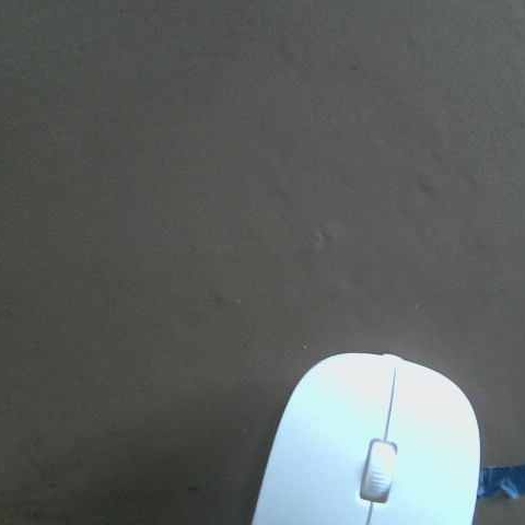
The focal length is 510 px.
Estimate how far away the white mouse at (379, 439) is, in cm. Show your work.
Physical size ~ 5.0 cm
Edges: (275, 439), (478, 439)
Apparent size = 478 - 275 = 203 px
Depth = focal length * physical size / apparent size = 510 * 5.0 / 203 = 12.6 cm
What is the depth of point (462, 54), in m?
0.144
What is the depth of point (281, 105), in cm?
14.4
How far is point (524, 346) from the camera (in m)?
0.152
